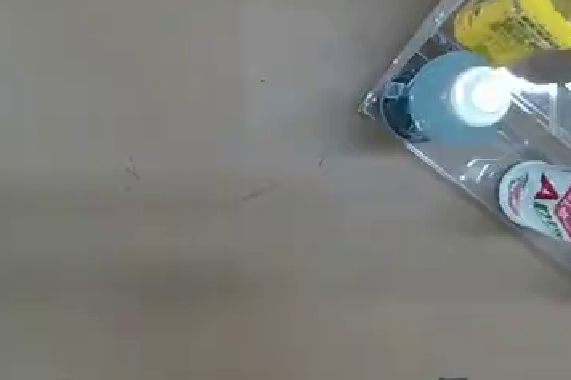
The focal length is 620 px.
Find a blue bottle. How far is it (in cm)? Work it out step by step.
Location: (451, 100)
Opposite edges: (445, 55), (445, 143)
Apparent size = 143 − 55 = 88 px
Real size ≈ 6.3 cm
Distance from the camera = focal length × real size / apparent size = 620 × 6.3 / 88 = 44.4 cm
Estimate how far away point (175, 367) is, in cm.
64.1
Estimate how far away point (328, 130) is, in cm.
62.7
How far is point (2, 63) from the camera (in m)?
0.615
